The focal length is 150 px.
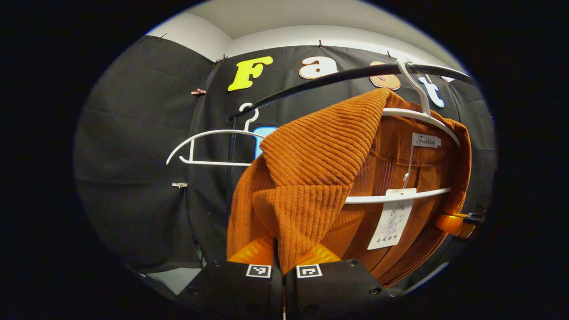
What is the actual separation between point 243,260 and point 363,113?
135 millimetres

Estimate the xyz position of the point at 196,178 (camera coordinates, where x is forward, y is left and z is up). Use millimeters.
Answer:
(754, 539, -115)

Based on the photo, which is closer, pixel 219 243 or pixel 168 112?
pixel 168 112

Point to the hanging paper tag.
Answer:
[391, 222]

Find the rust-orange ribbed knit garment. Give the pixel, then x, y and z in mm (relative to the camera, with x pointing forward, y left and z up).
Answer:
(310,178), at (77, -15, -10)

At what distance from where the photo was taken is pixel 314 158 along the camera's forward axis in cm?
8.1

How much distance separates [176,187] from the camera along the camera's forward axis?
67.2 cm

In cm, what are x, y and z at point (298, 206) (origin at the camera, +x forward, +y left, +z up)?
(7.5, -0.8, -2.8)

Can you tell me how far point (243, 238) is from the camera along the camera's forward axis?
103 mm

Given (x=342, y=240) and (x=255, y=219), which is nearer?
(x=255, y=219)

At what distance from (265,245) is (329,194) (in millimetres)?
66

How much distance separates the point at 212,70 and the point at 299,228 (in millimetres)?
1399

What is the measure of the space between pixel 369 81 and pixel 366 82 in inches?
0.84

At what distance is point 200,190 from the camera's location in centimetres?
74.6

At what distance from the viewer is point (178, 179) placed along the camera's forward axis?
0.69 metres

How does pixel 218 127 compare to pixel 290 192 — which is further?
pixel 218 127

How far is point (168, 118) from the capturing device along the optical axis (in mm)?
617

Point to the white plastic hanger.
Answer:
(417, 117)

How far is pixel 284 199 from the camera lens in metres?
0.08

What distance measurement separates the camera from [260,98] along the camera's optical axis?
0.69 m
